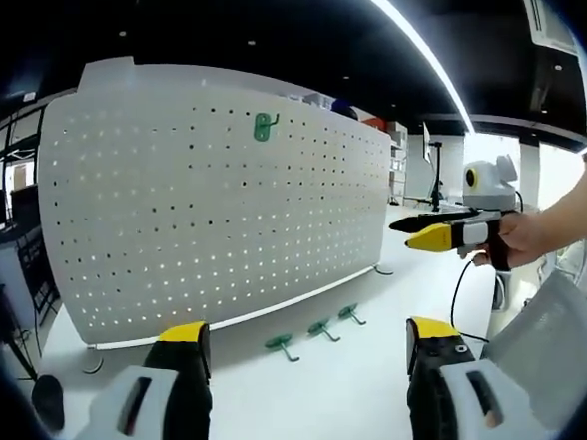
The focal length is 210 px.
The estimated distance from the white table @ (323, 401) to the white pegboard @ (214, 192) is 0.30 meters.
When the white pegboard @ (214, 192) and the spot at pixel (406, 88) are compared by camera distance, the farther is the spot at pixel (406, 88).
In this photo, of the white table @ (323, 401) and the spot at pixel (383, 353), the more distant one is the spot at pixel (383, 353).
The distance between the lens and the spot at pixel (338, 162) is 0.40 meters.
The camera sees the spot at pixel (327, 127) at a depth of 0.36 meters.
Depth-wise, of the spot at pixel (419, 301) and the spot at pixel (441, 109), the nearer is the spot at pixel (419, 301).
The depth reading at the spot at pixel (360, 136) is 0.42 meters.
